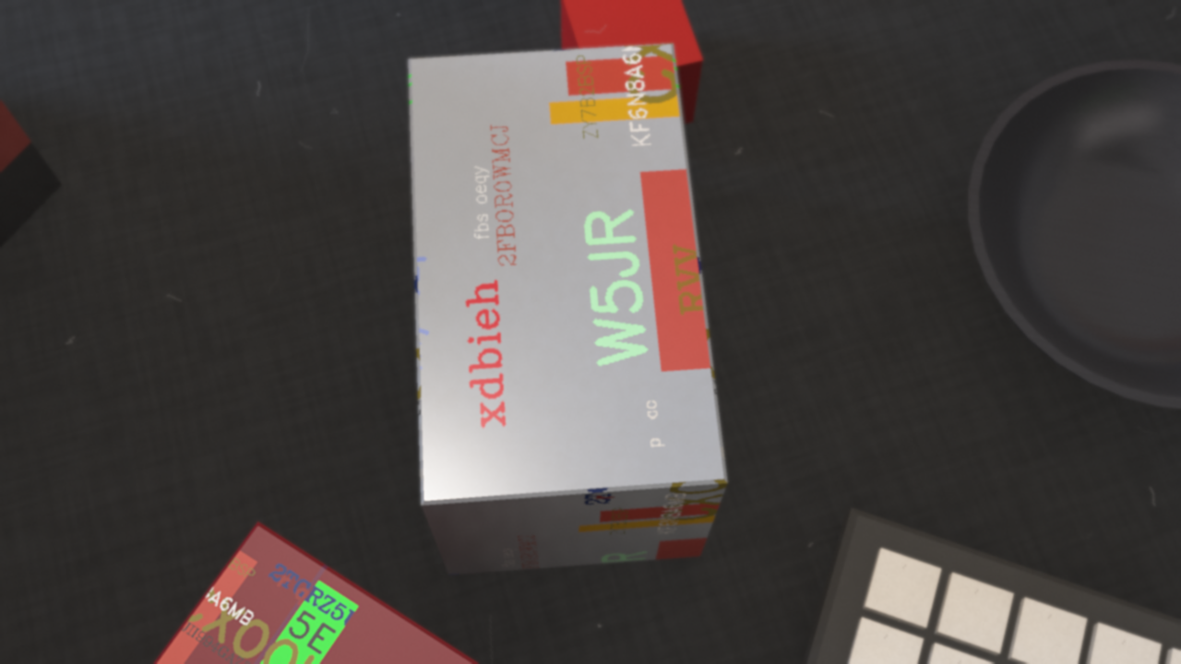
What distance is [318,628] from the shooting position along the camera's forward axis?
0.844ft

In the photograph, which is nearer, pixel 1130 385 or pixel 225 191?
pixel 1130 385

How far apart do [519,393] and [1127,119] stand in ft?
0.711

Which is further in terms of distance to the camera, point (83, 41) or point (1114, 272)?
point (83, 41)

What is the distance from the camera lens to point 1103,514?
1.194 ft

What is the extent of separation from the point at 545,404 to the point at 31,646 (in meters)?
0.159

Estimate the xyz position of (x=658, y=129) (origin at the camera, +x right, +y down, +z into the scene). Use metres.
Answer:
(0.017, -0.050, 0.328)

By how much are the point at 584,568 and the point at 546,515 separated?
0.054m

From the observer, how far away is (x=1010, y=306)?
1.174 ft

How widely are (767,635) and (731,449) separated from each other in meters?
0.052

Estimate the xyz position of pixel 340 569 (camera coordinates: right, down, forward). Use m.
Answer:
(-0.067, 0.064, 0.356)

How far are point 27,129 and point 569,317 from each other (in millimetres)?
205

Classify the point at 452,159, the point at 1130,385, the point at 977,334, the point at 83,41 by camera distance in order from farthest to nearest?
the point at 83,41 > the point at 977,334 > the point at 1130,385 > the point at 452,159

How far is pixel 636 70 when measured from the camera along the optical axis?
0.335 m

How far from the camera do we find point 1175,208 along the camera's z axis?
397 mm

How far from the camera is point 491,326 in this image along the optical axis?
12.07 inches

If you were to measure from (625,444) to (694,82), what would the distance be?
0.456 ft

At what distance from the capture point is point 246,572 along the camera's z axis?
26.1 cm

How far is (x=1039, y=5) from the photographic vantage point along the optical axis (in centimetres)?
43.1

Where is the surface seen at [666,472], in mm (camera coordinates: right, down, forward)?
(17, 31, 293)

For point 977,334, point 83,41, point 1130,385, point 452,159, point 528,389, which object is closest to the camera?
point 528,389

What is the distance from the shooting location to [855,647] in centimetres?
33.2

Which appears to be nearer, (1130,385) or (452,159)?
(452,159)
